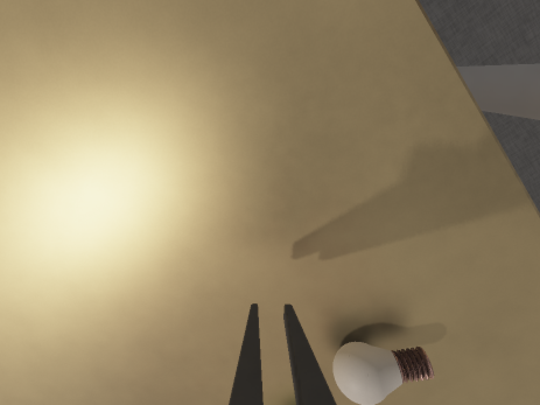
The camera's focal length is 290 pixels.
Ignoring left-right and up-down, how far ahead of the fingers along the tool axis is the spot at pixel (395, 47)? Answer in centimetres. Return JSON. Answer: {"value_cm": 3.2}
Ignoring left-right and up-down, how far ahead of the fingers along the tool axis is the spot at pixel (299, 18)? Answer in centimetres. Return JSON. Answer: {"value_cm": 3.4}
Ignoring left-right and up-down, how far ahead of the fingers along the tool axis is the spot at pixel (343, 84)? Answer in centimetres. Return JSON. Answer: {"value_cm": 3.2}
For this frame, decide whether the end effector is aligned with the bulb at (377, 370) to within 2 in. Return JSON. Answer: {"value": false}
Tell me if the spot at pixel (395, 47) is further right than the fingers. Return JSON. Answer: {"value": true}
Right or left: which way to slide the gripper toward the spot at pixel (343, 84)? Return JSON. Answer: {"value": "right"}
